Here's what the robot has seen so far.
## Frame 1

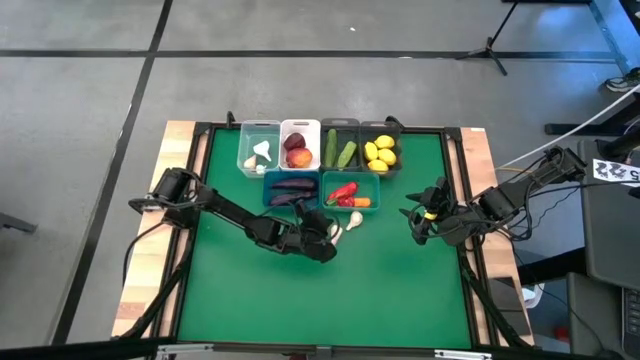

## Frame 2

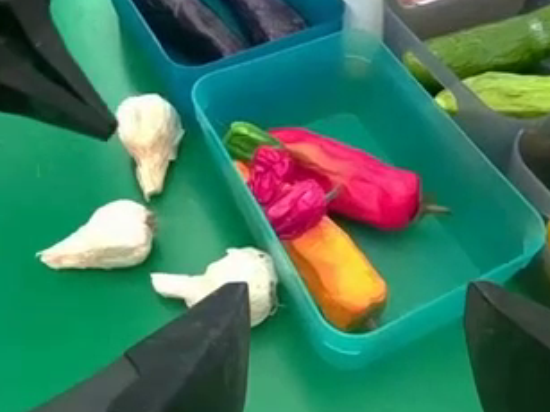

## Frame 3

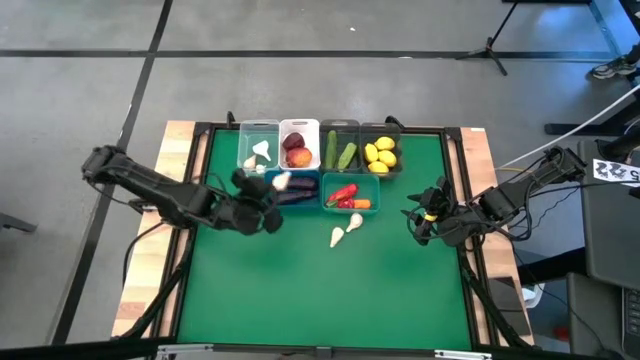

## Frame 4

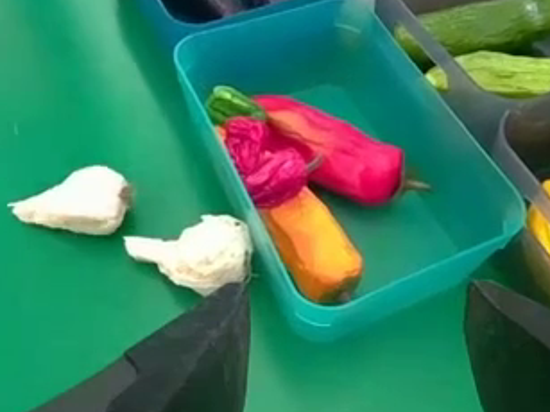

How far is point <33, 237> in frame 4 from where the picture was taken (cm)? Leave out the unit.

33.8

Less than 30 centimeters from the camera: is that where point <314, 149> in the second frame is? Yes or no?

no

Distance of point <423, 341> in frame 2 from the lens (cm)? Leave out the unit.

31.8

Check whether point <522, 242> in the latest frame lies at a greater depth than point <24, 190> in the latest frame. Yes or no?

no

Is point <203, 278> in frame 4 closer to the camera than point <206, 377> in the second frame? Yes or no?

no

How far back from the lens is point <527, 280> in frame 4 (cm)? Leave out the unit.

30.9

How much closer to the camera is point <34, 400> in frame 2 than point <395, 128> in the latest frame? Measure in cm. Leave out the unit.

6.1

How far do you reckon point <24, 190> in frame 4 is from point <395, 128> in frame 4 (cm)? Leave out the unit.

22.9

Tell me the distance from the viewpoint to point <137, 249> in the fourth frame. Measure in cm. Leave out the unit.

32.1

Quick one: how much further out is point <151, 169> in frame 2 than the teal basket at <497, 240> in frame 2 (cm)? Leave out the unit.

5.5

